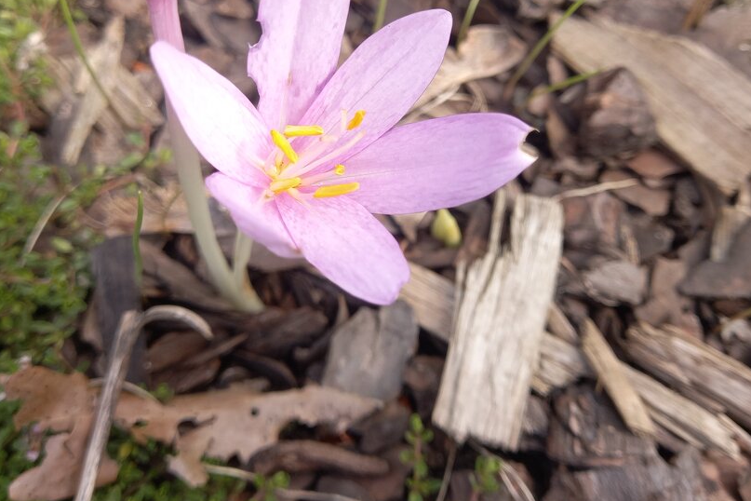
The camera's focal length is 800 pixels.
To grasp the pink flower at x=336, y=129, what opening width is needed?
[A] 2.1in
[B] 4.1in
[A] 2.1in
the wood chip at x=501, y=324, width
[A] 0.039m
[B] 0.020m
[B] 0.020m
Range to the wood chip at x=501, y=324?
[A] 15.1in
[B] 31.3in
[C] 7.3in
[C] 7.3in
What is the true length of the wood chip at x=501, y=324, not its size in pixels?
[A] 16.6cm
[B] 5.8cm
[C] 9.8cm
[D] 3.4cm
[B] 5.8cm
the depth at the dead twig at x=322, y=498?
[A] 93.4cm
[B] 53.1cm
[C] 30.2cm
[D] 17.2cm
[D] 17.2cm
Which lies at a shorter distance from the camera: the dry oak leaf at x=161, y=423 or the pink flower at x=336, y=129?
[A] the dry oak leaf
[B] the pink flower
[B] the pink flower
